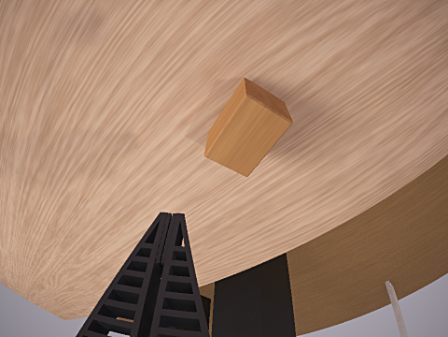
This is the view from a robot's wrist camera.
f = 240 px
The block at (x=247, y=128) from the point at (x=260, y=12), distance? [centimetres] 9.8
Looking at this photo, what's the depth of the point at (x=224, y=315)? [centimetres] 118.8
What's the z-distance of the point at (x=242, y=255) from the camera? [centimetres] 37.8
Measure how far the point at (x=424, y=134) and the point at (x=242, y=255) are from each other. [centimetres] 32.3
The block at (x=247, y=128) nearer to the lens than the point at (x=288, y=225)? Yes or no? Yes.
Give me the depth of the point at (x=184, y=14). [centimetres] 17.0
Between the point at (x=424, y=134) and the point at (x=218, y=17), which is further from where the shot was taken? point at (x=424, y=134)
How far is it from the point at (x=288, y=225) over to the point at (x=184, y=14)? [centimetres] 28.7
